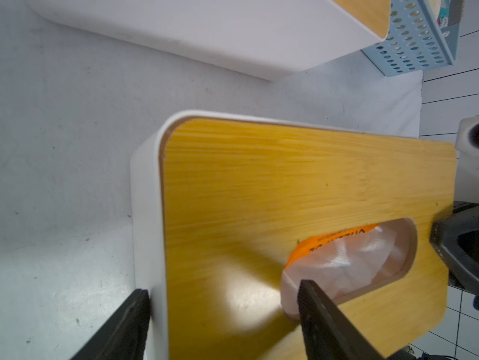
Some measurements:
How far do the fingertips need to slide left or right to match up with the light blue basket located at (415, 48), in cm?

right: 27.7

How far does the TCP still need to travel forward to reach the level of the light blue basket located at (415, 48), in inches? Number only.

10.3

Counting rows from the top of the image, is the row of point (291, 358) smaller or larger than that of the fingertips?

larger

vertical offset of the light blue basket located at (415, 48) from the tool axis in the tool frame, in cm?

up: 11.6

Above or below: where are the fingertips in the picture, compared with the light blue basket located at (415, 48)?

below

